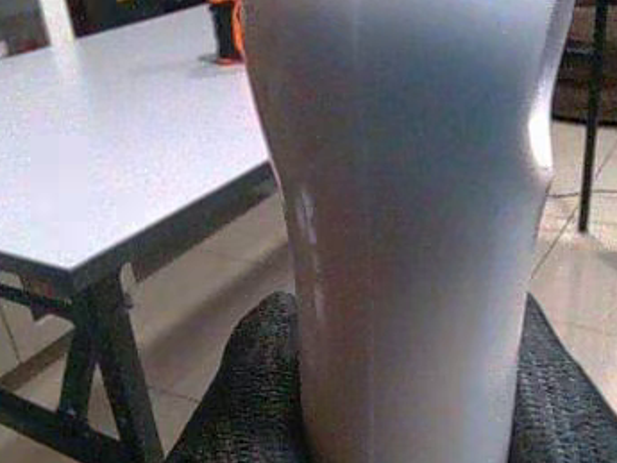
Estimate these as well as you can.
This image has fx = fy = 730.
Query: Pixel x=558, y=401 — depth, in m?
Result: 0.068 metres, roughly.
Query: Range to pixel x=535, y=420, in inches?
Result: I'd say 2.6 inches.
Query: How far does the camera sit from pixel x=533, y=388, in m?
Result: The depth is 0.069 metres.
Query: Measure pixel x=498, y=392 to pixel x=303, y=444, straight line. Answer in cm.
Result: It comes to 1.9 centimetres.
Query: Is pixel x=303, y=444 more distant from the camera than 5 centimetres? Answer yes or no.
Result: Yes
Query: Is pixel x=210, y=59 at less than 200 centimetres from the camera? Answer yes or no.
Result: Yes
